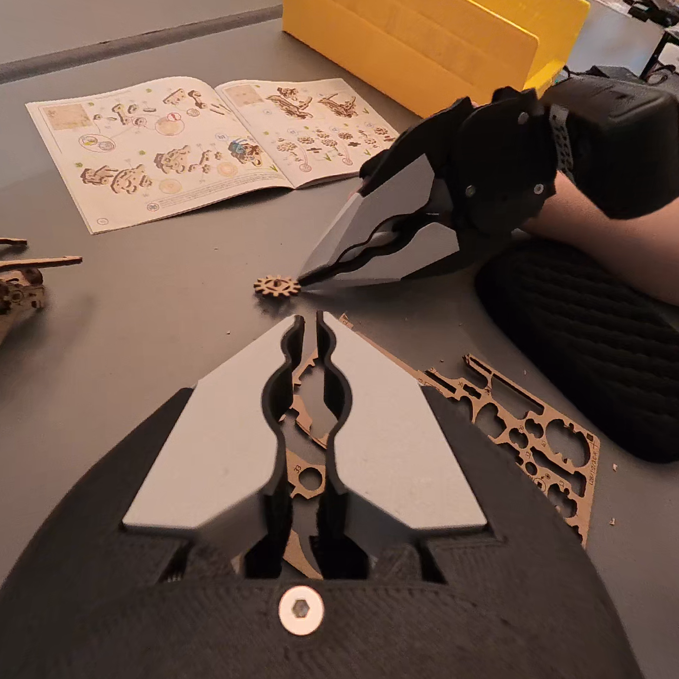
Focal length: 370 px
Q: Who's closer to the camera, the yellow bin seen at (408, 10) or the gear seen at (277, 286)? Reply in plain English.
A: Between the yellow bin seen at (408, 10) and the gear seen at (277, 286), the one more in the foreground is the gear.
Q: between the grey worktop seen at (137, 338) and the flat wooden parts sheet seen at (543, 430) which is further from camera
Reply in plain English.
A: Comparing the flat wooden parts sheet seen at (543, 430) and the grey worktop seen at (137, 338), the more distant object is the flat wooden parts sheet.
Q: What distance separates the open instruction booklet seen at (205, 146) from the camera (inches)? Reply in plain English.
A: From the lens, the open instruction booklet seen at (205, 146) is about 11.3 inches away.
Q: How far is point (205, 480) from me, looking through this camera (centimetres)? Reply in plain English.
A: Looking through the camera, point (205, 480) is about 7.0 centimetres away.
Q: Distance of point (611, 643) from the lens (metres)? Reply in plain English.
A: The distance between the lens and point (611, 643) is 0.052 metres.
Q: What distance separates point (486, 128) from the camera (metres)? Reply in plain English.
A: Point (486, 128) lies at roughly 0.211 metres from the camera.
